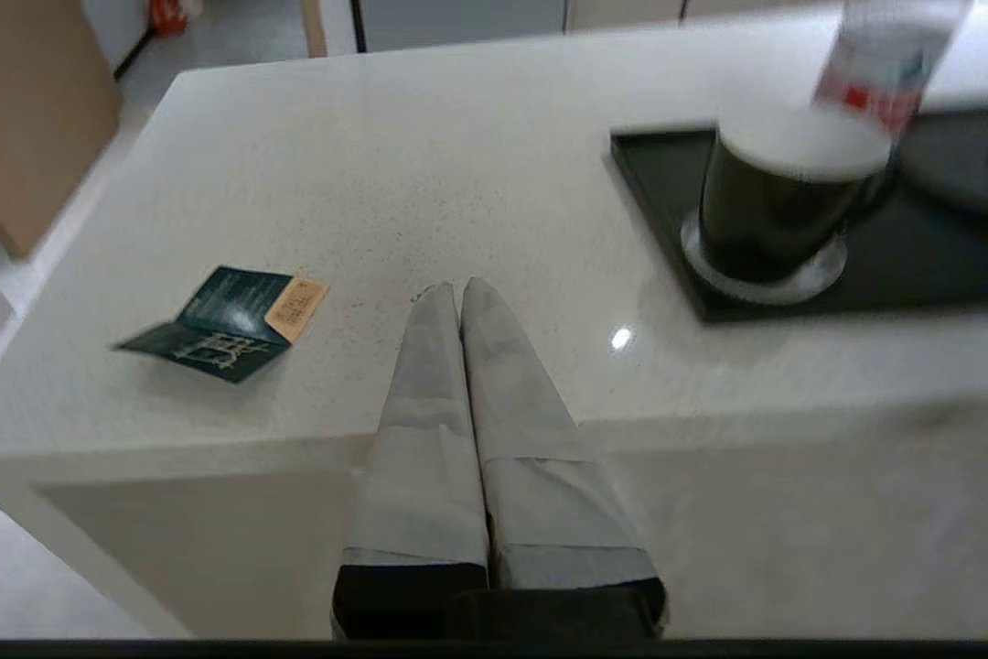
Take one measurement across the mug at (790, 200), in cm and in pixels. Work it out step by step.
Physical size ≈ 11.0 cm
Endpoints: (776, 279), (808, 107)
Apparent size = sqrt((808 - 776)^2 + (279 - 107)^2) = 175 px
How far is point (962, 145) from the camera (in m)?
0.468
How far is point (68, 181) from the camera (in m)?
2.349
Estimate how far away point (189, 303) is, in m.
0.441
